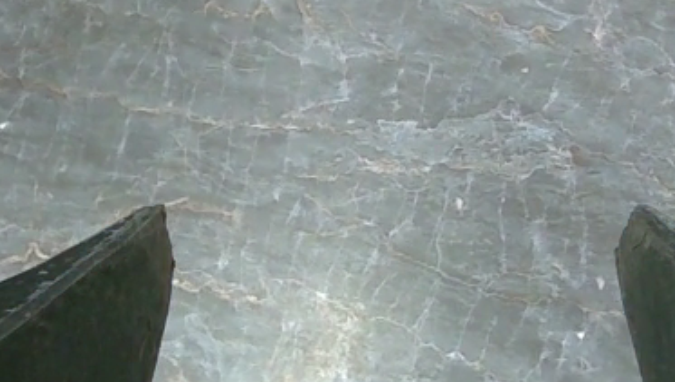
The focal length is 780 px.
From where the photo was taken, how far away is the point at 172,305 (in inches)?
15.56

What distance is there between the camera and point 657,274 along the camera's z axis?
123mm

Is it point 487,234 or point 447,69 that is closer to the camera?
point 487,234

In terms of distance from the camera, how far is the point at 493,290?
0.351 meters

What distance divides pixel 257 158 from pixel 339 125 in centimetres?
4.5

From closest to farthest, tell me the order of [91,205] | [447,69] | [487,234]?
[487,234] → [447,69] → [91,205]

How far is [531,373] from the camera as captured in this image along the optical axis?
0.336m

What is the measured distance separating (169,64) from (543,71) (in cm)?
20.5

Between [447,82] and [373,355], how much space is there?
13.7cm

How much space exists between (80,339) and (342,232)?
0.895 ft

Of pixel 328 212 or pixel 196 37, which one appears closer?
pixel 328 212

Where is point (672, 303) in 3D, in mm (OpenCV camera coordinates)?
(51, 17, 117)

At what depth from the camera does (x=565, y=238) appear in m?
0.348

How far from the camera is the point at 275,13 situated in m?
0.429

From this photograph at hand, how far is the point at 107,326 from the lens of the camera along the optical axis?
4.72 inches

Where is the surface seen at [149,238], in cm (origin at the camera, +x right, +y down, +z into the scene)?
(-3.2, 0.8, 13.7)

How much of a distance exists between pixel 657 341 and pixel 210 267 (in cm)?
29.4

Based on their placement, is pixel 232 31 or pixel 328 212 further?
pixel 232 31

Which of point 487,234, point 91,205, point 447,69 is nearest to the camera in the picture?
point 487,234

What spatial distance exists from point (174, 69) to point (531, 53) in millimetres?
194

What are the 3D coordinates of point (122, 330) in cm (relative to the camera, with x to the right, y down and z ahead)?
(-3.3, 2.1, 12.6)

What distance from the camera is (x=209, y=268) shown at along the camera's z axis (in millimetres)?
395

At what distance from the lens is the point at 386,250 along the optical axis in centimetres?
37.1
